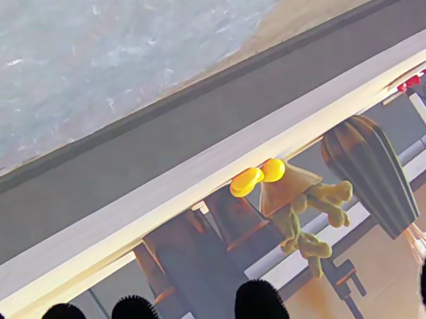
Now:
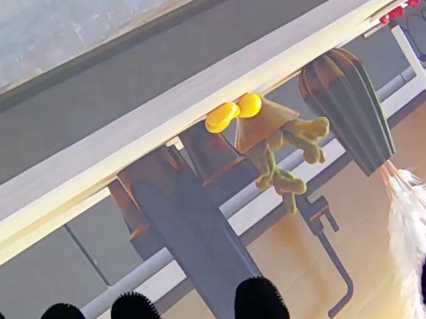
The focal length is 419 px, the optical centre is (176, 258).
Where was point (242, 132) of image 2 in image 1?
[266, 197]
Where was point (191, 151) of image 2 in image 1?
[216, 215]
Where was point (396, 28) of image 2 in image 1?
[414, 96]
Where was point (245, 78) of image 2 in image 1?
[268, 144]
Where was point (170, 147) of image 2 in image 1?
[195, 211]
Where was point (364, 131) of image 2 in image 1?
[387, 194]
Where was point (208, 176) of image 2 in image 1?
[233, 240]
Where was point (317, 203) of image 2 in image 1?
[343, 267]
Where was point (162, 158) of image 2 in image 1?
[187, 222]
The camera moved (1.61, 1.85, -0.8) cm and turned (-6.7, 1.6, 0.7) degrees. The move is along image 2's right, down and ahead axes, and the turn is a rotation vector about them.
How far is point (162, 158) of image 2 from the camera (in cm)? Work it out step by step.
Match in image 1: (187, 222)
Lens distortion: small
With the camera's turn undone = (187, 222) rotated by (6.7, -1.6, -0.7) degrees = (175, 172)
Parallax in y = 172 - 158 = 14 px
Pixels from centre = 172 - 258 = -86 px
Depth = (focal length * move down - pixels from centre * move ahead) / parallax = (419 * 1.85 - (-86) * (-0.8)) / 14 = (775.15 - 68.8) / 14 = 706.35 / 14 = 50.5 cm
